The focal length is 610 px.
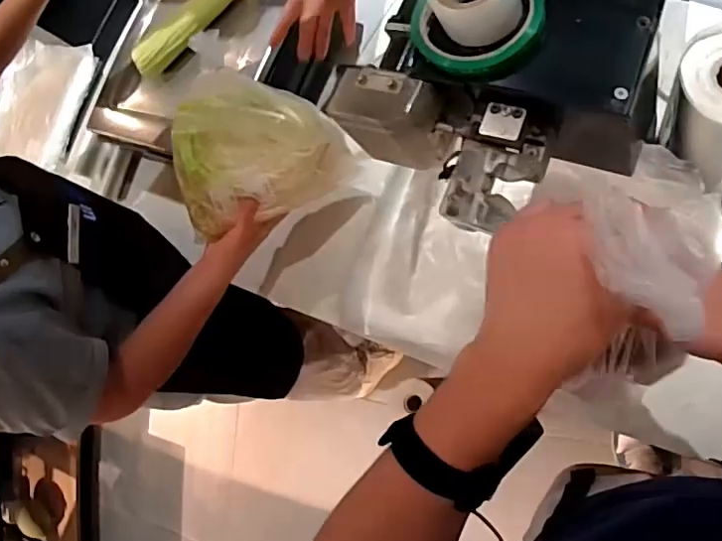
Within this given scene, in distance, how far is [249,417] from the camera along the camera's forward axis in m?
1.849

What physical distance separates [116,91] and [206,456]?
4.074 ft

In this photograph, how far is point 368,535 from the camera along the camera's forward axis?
1.173 feet

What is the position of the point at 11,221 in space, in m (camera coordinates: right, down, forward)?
(-0.424, -0.064, 0.639)

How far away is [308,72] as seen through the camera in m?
0.880

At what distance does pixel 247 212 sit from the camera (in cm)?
73.5

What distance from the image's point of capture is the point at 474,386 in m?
0.332

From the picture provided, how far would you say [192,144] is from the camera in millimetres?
688

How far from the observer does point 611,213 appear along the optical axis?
0.279m

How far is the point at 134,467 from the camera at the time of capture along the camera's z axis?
194.3 cm

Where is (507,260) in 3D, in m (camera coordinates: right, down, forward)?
(0.081, -0.006, 0.334)

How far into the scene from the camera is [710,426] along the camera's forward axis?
65.1 centimetres

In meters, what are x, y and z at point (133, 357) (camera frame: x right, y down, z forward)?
(-0.299, 0.101, 0.745)
